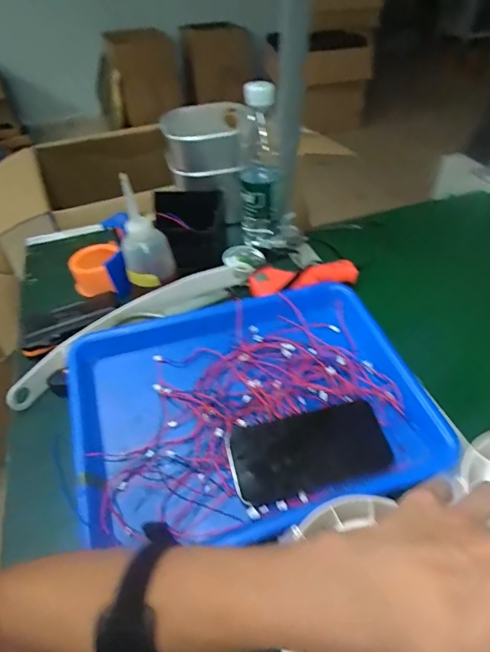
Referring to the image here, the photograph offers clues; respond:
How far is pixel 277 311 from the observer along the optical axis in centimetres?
48.6

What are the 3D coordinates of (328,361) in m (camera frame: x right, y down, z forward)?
(0.091, 0.039, 0.451)

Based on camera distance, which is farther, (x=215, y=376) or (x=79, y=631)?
(x=215, y=376)

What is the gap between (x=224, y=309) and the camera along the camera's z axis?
473 mm

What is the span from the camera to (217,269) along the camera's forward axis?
551 millimetres

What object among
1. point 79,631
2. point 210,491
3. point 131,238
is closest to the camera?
point 79,631

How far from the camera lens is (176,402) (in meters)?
0.425

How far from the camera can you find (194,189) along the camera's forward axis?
66.1 cm

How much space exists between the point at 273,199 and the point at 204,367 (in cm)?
25.5

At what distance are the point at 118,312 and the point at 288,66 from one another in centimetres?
36.8

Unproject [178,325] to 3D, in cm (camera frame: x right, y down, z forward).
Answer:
(-7.5, -0.1, 46.9)

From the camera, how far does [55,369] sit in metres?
0.476

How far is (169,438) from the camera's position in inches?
15.85

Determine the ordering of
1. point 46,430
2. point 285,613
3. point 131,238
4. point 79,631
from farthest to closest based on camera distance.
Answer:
point 131,238, point 46,430, point 79,631, point 285,613

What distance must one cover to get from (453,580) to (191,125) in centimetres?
69.7

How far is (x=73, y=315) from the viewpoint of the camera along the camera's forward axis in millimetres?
528

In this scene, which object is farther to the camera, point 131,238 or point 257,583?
point 131,238

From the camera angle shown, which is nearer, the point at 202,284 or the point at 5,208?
the point at 202,284

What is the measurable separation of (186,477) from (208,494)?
0.087 ft

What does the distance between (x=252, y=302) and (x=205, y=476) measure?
0.197 meters

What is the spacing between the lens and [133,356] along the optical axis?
460 millimetres

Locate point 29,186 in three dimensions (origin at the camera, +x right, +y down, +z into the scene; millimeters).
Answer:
(-569, -367, 1109)

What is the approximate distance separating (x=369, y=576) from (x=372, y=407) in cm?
24.0
